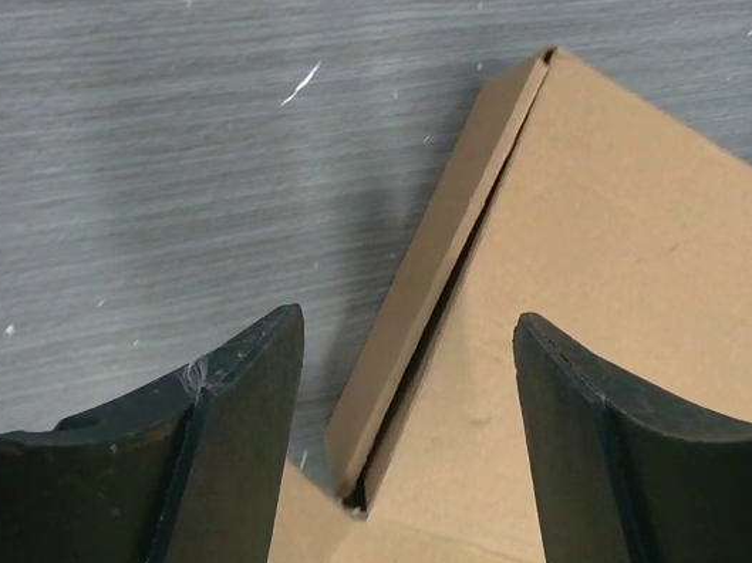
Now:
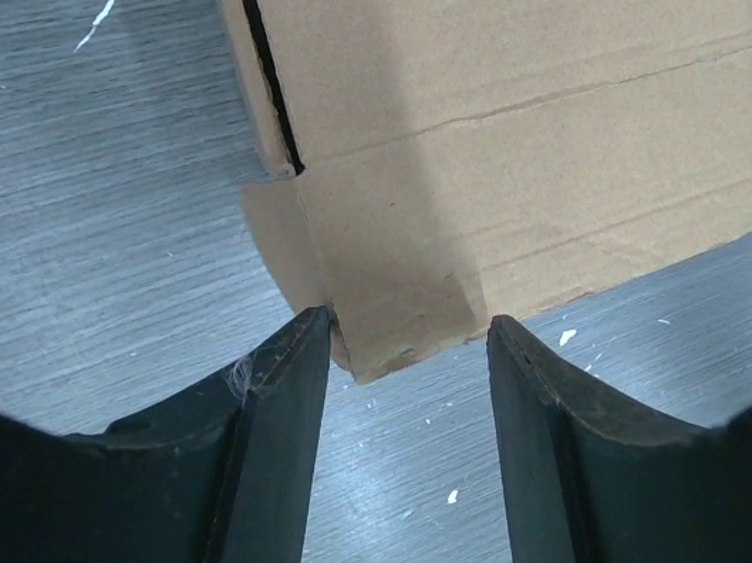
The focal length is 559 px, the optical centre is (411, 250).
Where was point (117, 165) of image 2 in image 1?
[291, 190]
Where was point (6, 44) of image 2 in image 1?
[238, 98]
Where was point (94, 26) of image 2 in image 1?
[296, 90]
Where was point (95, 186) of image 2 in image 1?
[273, 204]
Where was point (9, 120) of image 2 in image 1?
[227, 148]
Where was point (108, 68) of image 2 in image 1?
[300, 119]
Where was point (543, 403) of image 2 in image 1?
on the gripper
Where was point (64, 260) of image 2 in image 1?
[239, 259]
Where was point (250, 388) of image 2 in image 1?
on the gripper
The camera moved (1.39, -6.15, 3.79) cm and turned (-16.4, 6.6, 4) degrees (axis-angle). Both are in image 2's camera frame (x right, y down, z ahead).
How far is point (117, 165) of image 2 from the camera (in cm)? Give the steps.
Match in image 1: (291, 190)
Lens distortion: small
With the camera's turn undone = (291, 190) rotated by (16.4, -6.6, -4) degrees = (199, 25)
Shift in y = 25 - 165 = -140 px
Pixels from centre = 25 - 250 = -225 px
Depth = (focal length * move down - pixels from centre * move ahead) / shift = (559 * (-6.15) - (-225) * 3.79) / (-140) = (-3437.85 - (-852.75)) / (-140) = -2585.1 / (-140) = 18.5 cm
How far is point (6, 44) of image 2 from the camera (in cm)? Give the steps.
Match in image 1: (238, 98)
Lens distortion: small
With the camera's turn undone = (238, 98) rotated by (16.4, -6.6, -4) degrees = (117, -89)
Shift in y = -89 - 44 = -133 px
Pixels from centre = -89 - 250 = -339 px
Depth = (focal length * move down - pixels from centre * move ahead) / shift = (559 * (-6.15) - (-339) * 3.79) / (-133) = (-3437.85 - (-1284.81)) / (-133) = -2153.04 / (-133) = 16.2 cm
